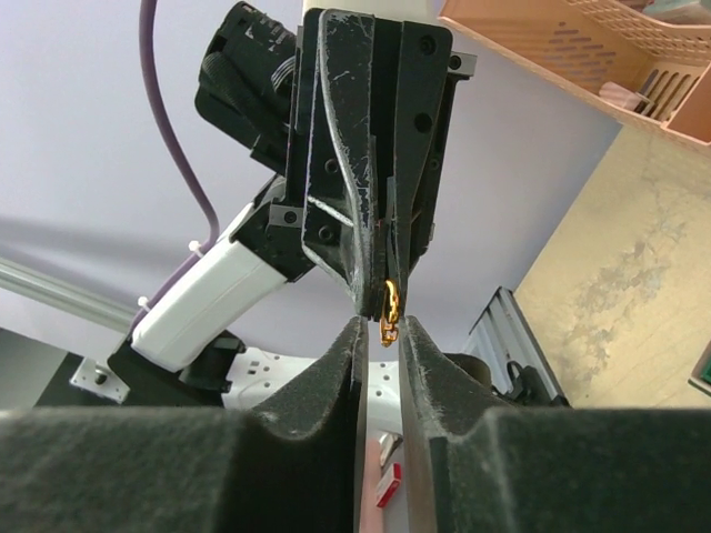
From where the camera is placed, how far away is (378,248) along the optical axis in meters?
0.162

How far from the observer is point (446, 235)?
717 mm

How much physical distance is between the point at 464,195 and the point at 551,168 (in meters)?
0.125

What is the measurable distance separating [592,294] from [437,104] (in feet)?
1.366

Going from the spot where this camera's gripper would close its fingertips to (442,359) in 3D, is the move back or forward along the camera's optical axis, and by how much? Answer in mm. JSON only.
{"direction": "back", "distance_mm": 46}

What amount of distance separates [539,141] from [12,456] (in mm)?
693

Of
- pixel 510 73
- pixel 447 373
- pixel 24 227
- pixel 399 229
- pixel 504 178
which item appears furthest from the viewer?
pixel 24 227

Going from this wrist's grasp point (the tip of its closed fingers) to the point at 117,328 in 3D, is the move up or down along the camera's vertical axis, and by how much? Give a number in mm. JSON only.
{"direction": "down", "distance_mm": 83}

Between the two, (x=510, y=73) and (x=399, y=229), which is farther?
(x=510, y=73)

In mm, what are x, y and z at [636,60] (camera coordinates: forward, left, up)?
(570, -345, 254)

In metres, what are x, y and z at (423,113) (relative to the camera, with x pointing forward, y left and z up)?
(0.192, -0.027, 0.061)

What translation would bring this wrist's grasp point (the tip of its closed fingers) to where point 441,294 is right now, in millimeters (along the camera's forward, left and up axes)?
(613, -129, -28)

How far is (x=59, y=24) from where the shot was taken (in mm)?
628

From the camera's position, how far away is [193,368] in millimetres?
459

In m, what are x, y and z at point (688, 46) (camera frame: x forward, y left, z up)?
(0.455, -0.329, 0.219)

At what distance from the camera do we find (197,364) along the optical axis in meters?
0.460

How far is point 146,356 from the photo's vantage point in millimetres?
439

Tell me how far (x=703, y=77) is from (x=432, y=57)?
29.3 centimetres

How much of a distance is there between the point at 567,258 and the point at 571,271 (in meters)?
0.030

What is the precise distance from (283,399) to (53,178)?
0.779m

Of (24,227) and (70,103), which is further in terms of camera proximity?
(24,227)

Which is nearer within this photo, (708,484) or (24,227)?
(708,484)

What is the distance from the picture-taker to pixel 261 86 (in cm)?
27.4

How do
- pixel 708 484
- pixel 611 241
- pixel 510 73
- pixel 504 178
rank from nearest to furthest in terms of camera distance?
pixel 708 484
pixel 611 241
pixel 510 73
pixel 504 178

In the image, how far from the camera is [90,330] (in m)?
0.857

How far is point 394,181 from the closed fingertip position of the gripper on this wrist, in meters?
0.056

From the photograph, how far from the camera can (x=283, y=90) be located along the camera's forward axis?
27.3cm
